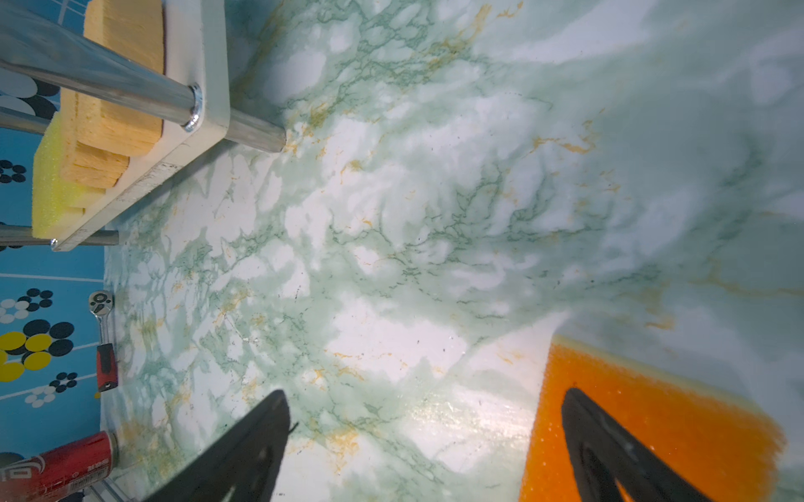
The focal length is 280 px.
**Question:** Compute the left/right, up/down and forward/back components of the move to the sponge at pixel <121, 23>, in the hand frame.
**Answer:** 21.5 centimetres to the left, 12.8 centimetres up and 18.7 centimetres forward

